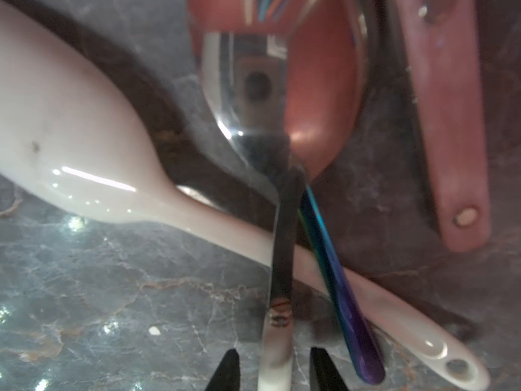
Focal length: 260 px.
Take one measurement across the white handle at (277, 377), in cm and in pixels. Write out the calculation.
Physical span ≈ 1.3 cm
Edges: (258, 376), (291, 378)
Span in pixels = √((291 - 258)² + (378 - 376)²) = 33 px
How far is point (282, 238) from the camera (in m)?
0.070
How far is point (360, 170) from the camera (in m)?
0.071
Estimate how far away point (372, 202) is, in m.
0.075
